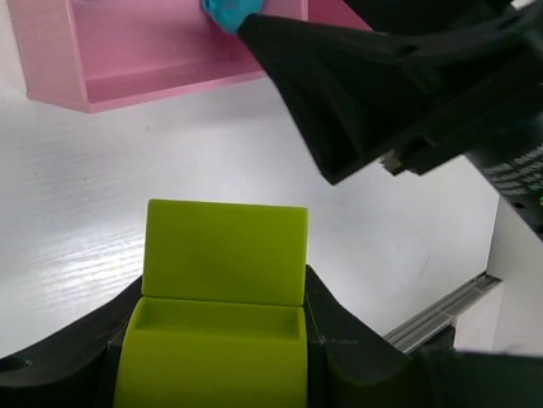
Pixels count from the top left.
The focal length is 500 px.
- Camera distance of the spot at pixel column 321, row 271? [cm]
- 50.1 centimetres
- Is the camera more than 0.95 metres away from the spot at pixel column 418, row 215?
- no
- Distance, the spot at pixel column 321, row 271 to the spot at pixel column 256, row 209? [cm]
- 41.1 centimetres
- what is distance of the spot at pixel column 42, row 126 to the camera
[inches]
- 10.7 inches
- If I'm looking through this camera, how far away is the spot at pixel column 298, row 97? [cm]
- 22.0 centimetres
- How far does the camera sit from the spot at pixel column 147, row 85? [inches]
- 10.4 inches
